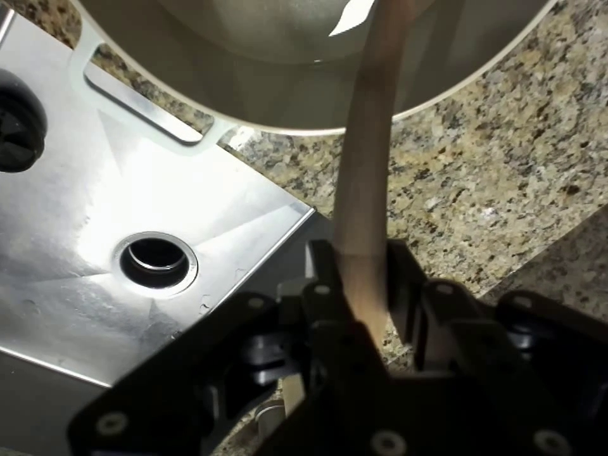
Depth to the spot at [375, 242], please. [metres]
0.159 m.

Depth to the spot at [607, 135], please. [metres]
0.402 m.

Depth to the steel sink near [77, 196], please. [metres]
0.542 m.

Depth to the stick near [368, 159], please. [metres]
0.171 m.

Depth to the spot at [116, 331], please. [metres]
0.686 m.

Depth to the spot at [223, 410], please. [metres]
0.105 m.

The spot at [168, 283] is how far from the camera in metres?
0.648 m.

